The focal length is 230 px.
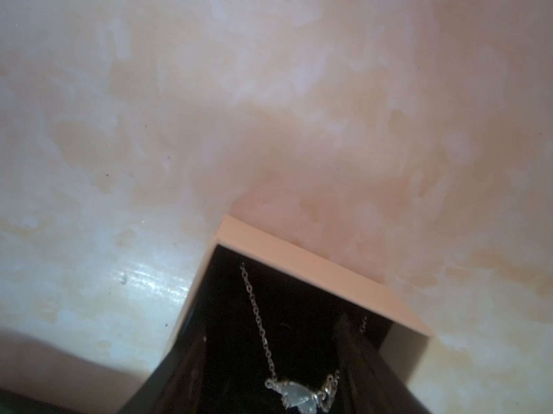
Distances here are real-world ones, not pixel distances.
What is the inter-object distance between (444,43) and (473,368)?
154 millimetres

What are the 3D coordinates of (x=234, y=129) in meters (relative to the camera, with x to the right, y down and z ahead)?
(-0.019, -0.031, 0.099)

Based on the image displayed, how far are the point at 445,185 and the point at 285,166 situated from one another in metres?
0.077

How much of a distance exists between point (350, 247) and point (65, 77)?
0.140 m

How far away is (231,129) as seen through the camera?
9.9 centimetres

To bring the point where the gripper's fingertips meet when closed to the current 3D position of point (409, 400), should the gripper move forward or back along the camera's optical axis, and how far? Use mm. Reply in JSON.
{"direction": "back", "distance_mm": 33}

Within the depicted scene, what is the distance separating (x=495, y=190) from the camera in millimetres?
115

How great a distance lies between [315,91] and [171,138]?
65 millimetres

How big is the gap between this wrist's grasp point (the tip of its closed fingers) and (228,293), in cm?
2.3

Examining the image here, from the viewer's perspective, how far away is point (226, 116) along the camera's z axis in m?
0.098

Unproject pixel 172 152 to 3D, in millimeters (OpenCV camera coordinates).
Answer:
(-45, -22, 98)

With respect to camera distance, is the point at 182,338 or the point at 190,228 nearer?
the point at 182,338

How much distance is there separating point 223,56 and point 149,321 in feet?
0.381

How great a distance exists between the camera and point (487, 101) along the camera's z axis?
0.356 ft

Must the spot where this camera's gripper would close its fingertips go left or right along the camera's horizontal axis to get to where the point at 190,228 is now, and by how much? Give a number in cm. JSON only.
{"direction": "left", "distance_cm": 3.6}

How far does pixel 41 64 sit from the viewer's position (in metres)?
0.088

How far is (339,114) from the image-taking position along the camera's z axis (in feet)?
0.337

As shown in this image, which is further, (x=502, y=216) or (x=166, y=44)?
(x=502, y=216)

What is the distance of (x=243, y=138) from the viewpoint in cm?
10.0

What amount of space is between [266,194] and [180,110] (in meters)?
0.050

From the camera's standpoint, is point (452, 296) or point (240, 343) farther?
point (452, 296)

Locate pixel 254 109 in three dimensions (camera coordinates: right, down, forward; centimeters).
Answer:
(-0.9, -4.0, 9.9)

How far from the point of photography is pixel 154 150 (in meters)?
0.097

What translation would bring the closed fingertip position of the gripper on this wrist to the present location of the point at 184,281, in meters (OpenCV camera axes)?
(-0.040, -0.016, 0.011)

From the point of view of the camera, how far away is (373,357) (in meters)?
0.077
